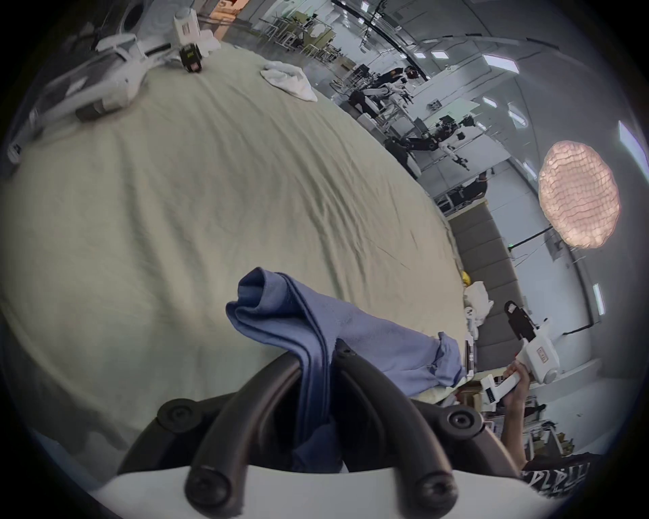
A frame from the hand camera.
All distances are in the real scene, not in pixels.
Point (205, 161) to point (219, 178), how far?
Close to 1.6 inches.
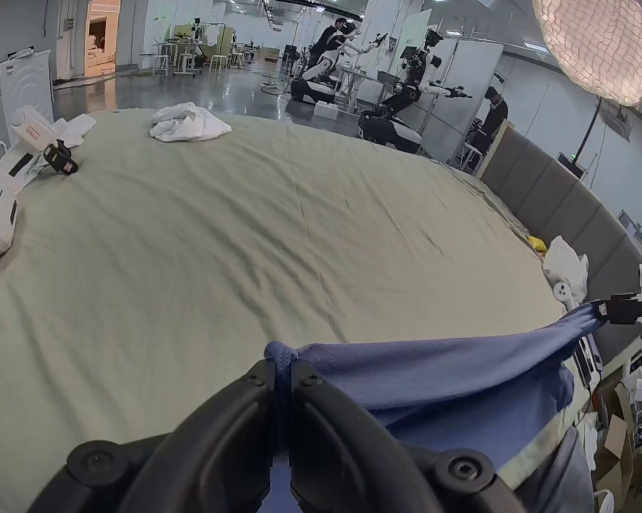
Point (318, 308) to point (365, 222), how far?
Close to 9.6 inches.
